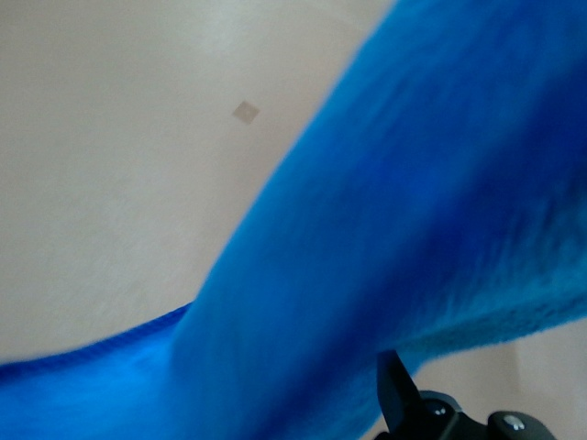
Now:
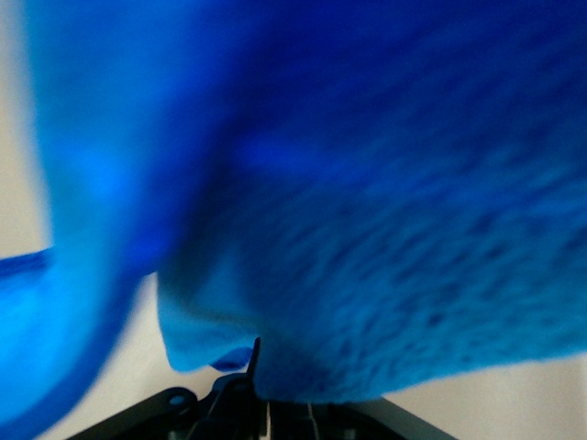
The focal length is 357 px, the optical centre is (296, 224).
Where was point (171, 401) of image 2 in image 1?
on the gripper
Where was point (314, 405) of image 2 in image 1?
on the gripper
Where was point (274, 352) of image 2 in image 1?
on the gripper
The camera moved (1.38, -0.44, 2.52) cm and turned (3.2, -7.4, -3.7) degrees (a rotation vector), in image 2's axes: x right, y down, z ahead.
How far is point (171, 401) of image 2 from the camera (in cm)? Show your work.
In image 1: it moves with the camera, so can't triangulate
Depth ≈ 10.8 cm
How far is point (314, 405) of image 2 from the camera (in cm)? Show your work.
In image 1: it moves with the camera, so can't triangulate
Depth ≈ 11.0 cm
